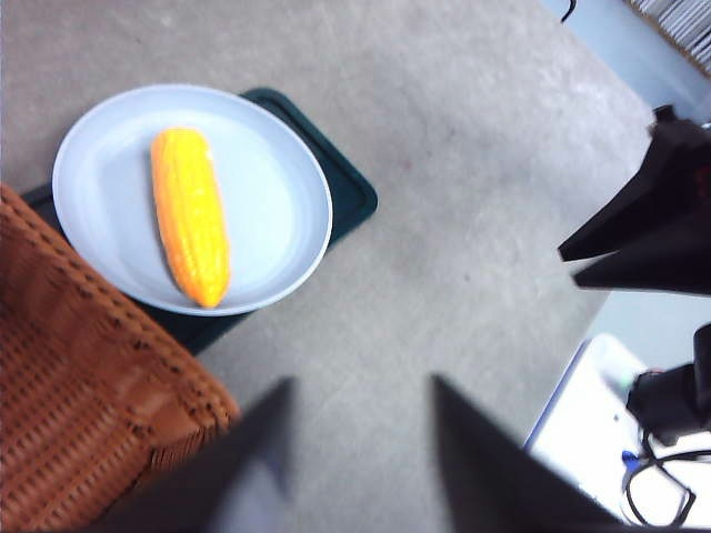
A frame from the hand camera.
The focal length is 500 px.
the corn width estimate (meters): 0.047
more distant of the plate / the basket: plate
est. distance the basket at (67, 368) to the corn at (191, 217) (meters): 0.126
